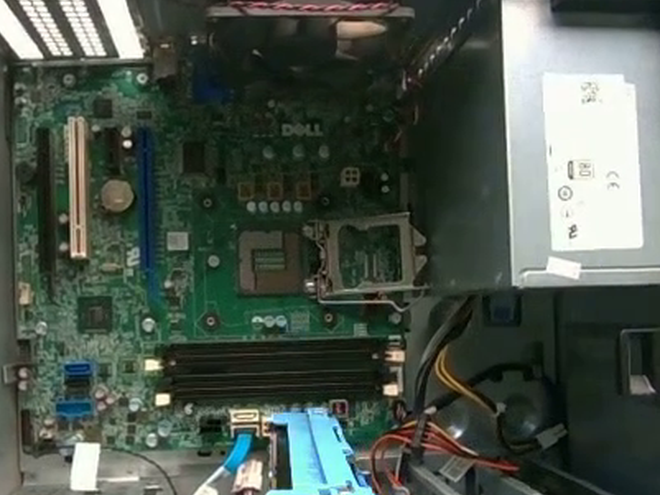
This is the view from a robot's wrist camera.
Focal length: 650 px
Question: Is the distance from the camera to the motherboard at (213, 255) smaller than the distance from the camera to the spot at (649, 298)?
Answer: No.

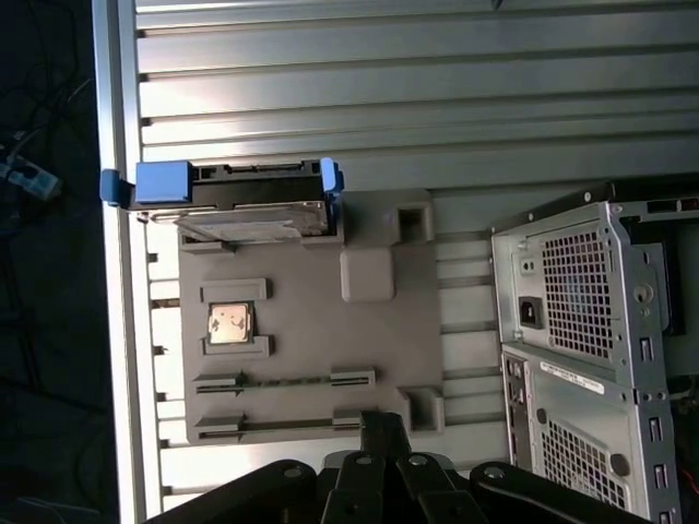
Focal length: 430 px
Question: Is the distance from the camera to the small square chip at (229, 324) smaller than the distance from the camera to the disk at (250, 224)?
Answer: No.

